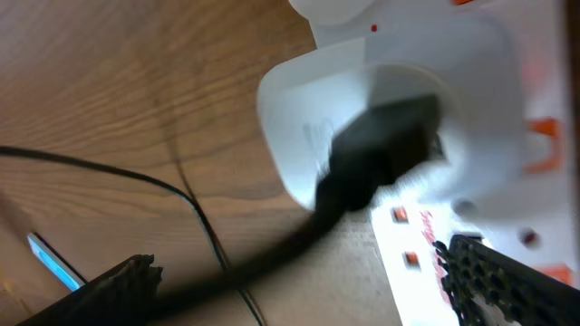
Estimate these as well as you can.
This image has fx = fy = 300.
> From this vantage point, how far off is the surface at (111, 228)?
The camera is 31.9 cm from the surface at (111, 228).
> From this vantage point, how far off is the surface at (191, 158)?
The camera is 20.1 cm from the surface at (191, 158).
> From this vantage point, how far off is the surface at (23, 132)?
The camera is 32.3 cm from the surface at (23, 132).
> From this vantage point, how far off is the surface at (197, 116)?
The camera is 18.1 cm from the surface at (197, 116).
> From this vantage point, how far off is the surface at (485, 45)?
The camera is 6.0 cm from the surface at (485, 45).
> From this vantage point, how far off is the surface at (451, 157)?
The camera is 6.4 cm from the surface at (451, 157).
